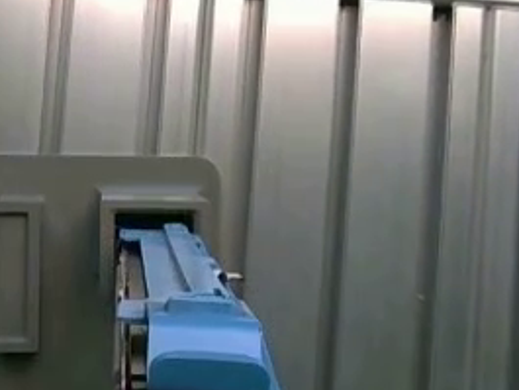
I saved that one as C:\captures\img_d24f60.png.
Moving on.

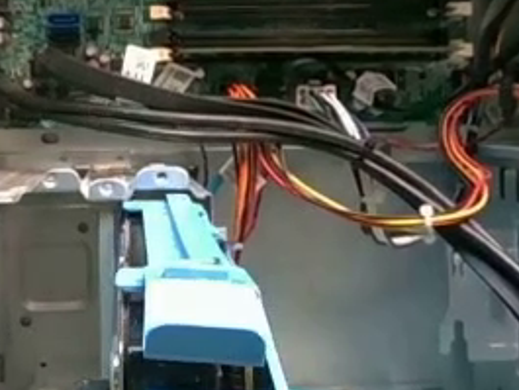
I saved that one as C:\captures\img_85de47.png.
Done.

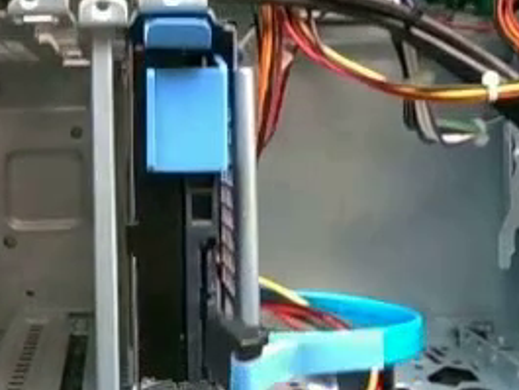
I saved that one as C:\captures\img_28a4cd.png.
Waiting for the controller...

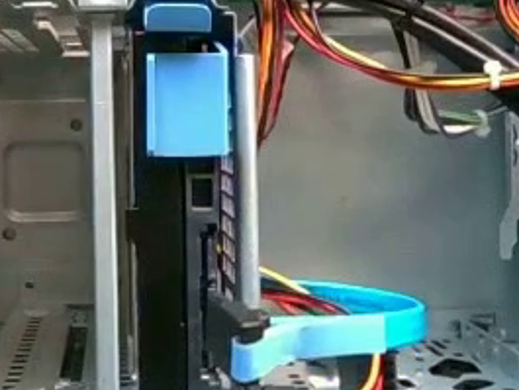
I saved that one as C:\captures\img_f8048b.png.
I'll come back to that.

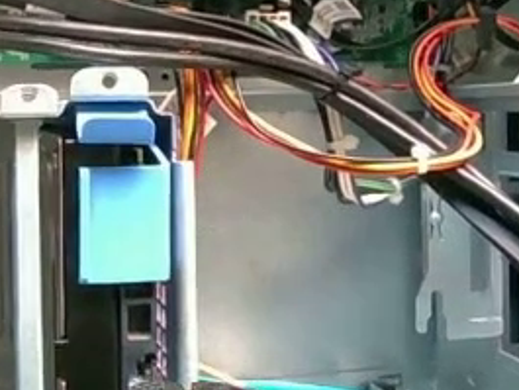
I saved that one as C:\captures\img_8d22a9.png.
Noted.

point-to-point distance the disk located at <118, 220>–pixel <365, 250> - 21 cm.
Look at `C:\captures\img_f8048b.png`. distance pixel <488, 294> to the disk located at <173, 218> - 23 cm.
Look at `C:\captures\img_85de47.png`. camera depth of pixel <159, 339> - 11 cm.
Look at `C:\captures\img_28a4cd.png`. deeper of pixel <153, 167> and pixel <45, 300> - Pixel <45, 300>.
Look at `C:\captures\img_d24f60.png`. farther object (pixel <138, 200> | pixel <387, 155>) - Pixel <387, 155>.
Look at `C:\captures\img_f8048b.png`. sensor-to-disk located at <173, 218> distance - 20 cm.
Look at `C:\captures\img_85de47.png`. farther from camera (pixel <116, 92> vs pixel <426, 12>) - Pixel <426, 12>.
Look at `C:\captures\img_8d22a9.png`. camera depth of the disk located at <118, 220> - 17 cm.
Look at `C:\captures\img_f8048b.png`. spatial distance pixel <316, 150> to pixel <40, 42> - 14 cm.
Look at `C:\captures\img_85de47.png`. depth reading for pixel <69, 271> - 40 cm.
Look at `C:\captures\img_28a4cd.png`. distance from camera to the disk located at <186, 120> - 20 cm.
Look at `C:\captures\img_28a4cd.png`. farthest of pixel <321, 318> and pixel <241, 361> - Pixel <321, 318>.
